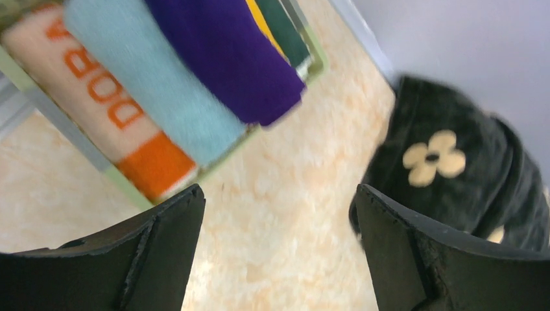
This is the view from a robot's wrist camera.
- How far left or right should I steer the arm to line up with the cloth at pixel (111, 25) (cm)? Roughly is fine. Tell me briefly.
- Just about 13 centimetres left.
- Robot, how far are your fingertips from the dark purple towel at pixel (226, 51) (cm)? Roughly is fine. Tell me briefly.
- 14 centimetres.
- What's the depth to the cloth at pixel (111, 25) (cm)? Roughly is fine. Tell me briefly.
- About 21 centimetres.
